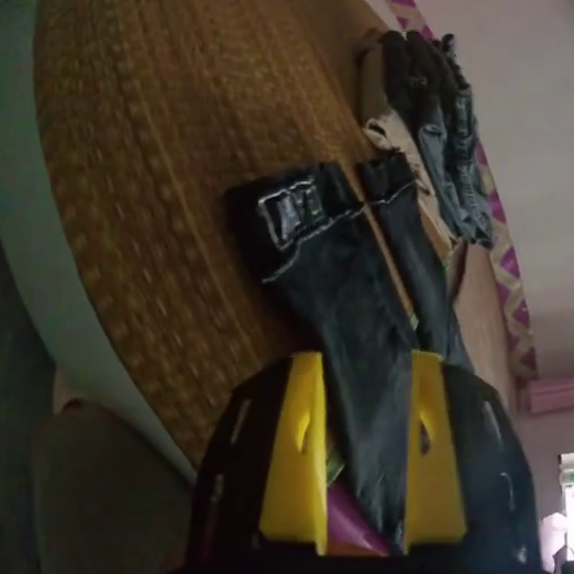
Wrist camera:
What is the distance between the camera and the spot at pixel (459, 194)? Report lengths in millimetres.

Roughly 543 millimetres

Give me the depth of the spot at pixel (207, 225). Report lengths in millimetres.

Roughly 183 millimetres

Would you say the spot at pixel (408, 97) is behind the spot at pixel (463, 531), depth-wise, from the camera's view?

Yes

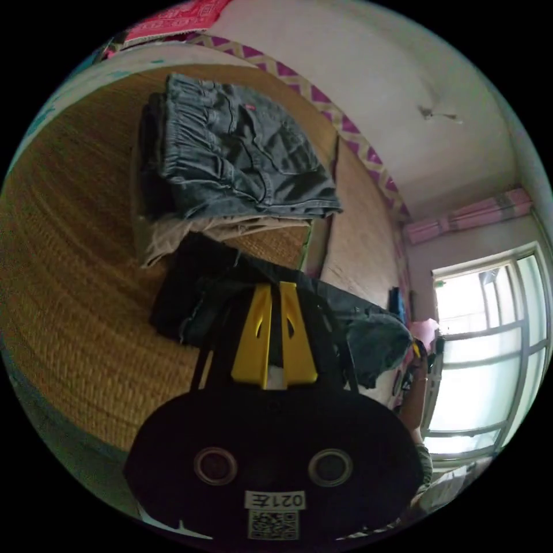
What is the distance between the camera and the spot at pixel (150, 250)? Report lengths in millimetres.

Roughly 182 millimetres

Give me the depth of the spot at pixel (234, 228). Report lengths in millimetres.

Roughly 295 millimetres

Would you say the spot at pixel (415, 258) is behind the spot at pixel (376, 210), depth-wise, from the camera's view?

Yes

